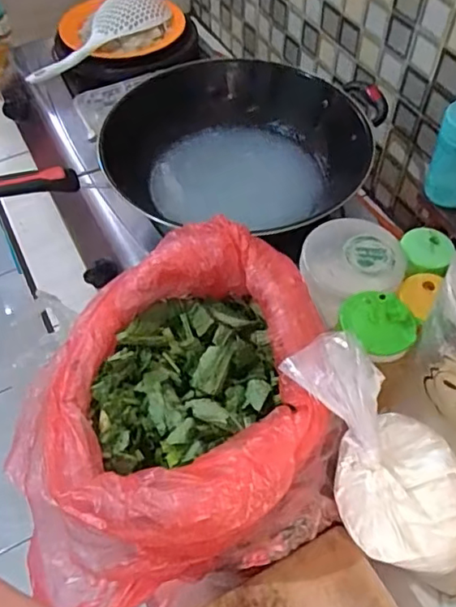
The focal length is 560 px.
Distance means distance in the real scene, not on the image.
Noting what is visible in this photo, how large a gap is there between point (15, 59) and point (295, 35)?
537 mm

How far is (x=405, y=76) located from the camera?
774mm

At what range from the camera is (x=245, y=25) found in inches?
44.13

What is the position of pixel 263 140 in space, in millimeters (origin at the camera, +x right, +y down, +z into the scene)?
(50, -236, 810)

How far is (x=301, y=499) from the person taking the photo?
1.270 ft

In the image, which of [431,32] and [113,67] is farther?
[113,67]

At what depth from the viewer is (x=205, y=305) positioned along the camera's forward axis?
20.40 inches

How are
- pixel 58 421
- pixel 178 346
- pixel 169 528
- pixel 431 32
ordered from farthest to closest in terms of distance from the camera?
pixel 431 32
pixel 178 346
pixel 58 421
pixel 169 528

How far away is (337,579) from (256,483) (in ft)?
0.392

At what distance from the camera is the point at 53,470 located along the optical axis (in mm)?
403

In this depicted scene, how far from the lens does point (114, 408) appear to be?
1.494ft

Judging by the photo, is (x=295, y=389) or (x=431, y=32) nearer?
(x=295, y=389)

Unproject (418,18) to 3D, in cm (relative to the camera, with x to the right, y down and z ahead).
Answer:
(24.0, -36.3, 71.2)

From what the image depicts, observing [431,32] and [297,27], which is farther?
[297,27]

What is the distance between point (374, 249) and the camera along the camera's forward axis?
505 millimetres

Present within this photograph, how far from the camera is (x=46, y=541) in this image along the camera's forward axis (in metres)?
0.411

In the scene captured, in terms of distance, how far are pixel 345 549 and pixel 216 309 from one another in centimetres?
21.8

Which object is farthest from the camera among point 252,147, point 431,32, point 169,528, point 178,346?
point 252,147

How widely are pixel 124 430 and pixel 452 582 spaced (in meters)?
0.271

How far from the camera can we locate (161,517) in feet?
1.109

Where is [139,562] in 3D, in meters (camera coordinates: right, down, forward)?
(-0.059, 0.169, 0.373)

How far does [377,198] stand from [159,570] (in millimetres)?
711

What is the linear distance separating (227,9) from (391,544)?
3.574 feet
